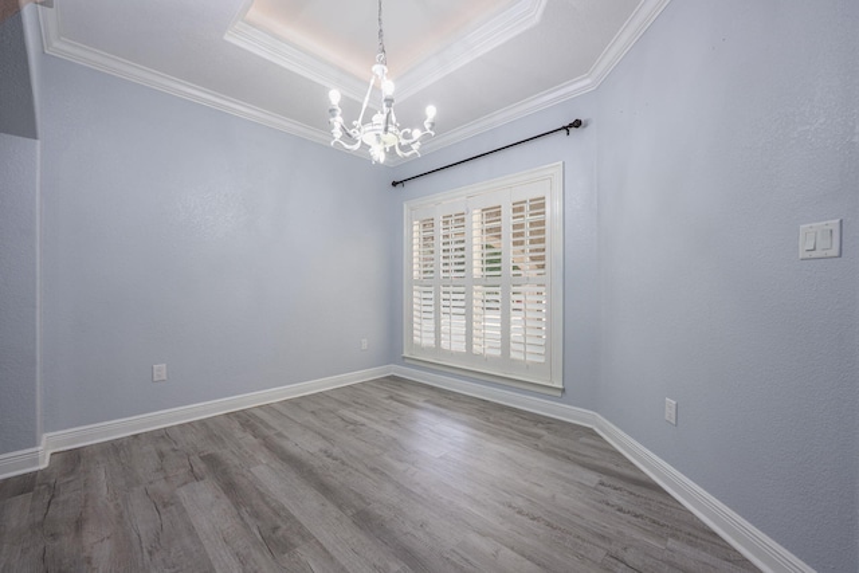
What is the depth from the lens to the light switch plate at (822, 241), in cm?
108.5
